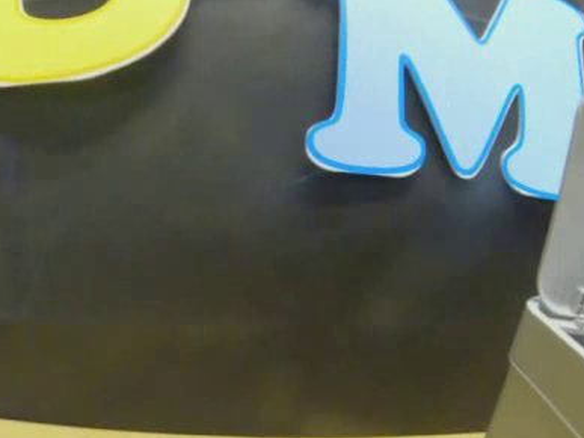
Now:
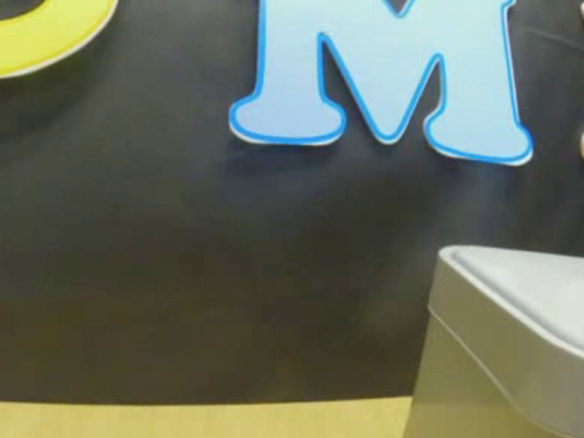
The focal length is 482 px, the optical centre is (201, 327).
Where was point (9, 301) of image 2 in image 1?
[56, 321]
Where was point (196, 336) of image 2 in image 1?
[252, 368]
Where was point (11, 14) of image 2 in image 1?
[71, 12]
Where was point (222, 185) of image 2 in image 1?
[290, 211]
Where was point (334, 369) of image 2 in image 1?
[388, 407]
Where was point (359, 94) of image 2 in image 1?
[440, 123]
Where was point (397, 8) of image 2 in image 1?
[478, 33]
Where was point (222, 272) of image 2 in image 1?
[285, 304]
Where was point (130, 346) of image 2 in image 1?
[181, 375]
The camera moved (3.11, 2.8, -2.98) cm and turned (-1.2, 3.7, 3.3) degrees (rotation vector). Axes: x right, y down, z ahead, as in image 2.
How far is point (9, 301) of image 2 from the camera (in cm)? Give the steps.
In image 1: (56, 321)
Lens distortion: too large to triangulate
Depth by eye ~ 54.0 cm
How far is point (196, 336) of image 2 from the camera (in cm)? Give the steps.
In image 1: (252, 368)
Lens distortion: small
Corrected for the turn = (252, 368) rotated by (1.2, -3.7, -3.3) degrees = (223, 356)
Shift in x = 223 - 196 = 27 px
Pixels from centre = 223 - 201 = 22 px
Depth = (focal length * move right - pixels from centre * move ahead) / shift = (482 * 3.11 - 22 * (-2.98)) / 27 = (1499.02 - (-65.56)) / 27 = 1564.58 / 27 = 57.9 cm
